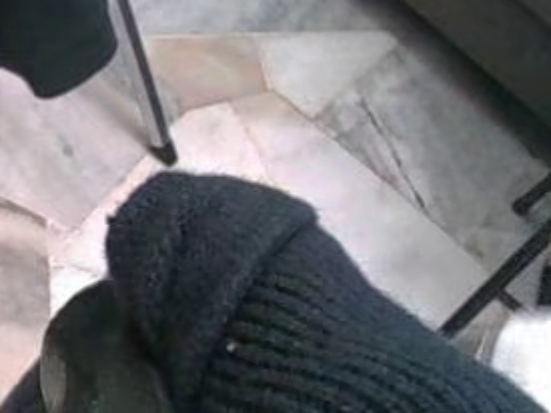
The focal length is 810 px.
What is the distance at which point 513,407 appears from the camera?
6.7 centimetres

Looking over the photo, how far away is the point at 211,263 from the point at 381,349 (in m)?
0.017

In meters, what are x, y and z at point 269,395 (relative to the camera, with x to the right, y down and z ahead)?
(0.000, 0.015, 0.065)

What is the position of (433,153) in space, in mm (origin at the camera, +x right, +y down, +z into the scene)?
(235, -76, 1309)

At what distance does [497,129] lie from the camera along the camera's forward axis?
1396 millimetres

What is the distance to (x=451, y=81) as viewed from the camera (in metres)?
1.420

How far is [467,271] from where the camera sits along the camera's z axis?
3.933 ft

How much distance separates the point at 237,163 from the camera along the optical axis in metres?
1.152

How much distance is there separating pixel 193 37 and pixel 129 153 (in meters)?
0.263

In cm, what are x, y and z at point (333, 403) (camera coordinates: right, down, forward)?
(0.4, 1.6, 6.4)

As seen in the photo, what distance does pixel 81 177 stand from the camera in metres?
1.038

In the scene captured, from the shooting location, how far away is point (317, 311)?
71 mm

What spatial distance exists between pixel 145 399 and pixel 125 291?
1.6 centimetres

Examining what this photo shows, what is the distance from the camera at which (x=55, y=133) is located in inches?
41.82

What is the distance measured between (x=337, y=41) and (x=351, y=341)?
1340 mm

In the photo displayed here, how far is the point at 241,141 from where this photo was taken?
3.867 feet

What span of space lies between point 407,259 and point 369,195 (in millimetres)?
110
